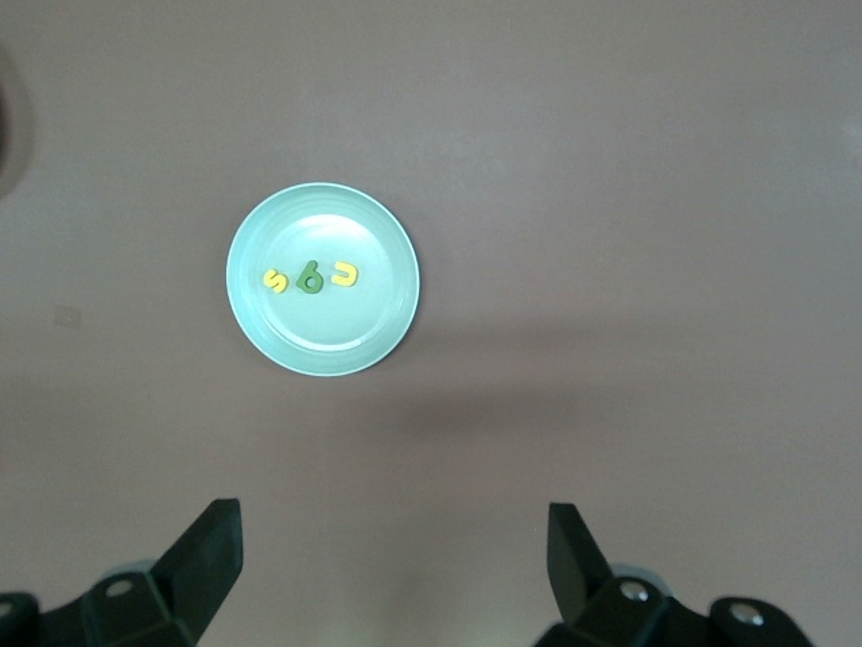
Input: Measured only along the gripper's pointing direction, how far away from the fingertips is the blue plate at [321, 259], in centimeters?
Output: 39.9 centimeters more.
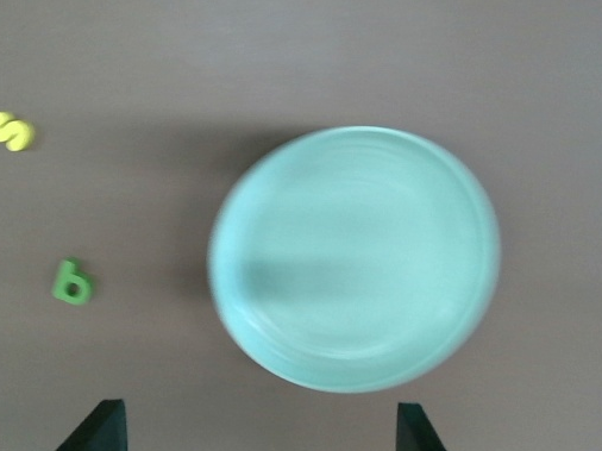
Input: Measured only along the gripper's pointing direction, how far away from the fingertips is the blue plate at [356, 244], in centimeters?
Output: 17.8 centimeters more.
